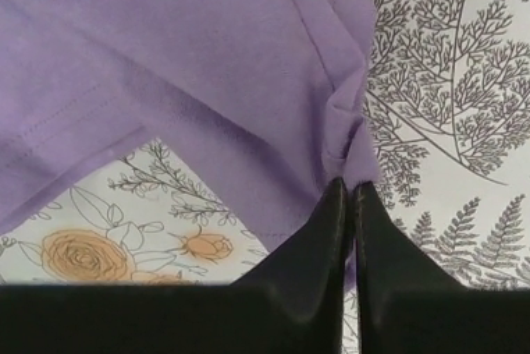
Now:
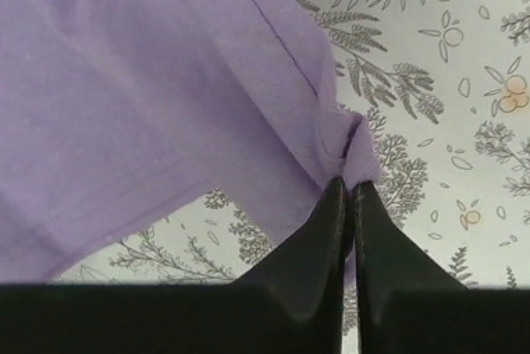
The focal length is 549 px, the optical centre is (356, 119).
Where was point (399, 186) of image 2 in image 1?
[509, 112]
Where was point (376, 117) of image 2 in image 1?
[499, 15]
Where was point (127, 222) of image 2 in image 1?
[132, 131]
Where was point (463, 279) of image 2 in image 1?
out of view
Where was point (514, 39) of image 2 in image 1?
out of view
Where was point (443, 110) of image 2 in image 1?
out of view
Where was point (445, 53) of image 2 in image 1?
out of view
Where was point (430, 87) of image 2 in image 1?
out of view
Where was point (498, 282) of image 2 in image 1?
out of view
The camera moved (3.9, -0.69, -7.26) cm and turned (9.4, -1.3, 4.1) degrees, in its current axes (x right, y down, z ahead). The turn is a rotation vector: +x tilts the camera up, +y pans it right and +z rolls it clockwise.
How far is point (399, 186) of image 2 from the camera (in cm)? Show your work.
Match in image 1: (509, 112)
Lens distortion: small
Corrected for the turn = (509, 112) rotated by (-9.4, 1.3, -4.1) degrees = (526, 191)
Disparity in x = 526 − 399 = 127 px
Pixels from centre = 526 − 356 = 170 px
Depth = (focal length × move right − pixels from centre × move ahead) / disparity = (549 × 3.9 − 170 × (-7.26)) / 127 = (2141.1 − (-1234.2)) / 127 = 3375.3 / 127 = 26.6 cm
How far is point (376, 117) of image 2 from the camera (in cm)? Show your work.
Match in image 1: (499, 15)
Lens distortion: small
Corrected for the turn = (499, 15) rotated by (-9.4, 1.3, -4.1) degrees = (505, 96)
Disparity in x = 505 − 376 = 129 px
Pixels from centre = 505 − 356 = 149 px
Depth = (focal length × move right − pixels from centre × move ahead) / disparity = (549 × 3.9 − 149 × (-7.26)) / 129 = (2141.1 − (-1081.74)) / 129 = 3222.84 / 129 = 25.0 cm
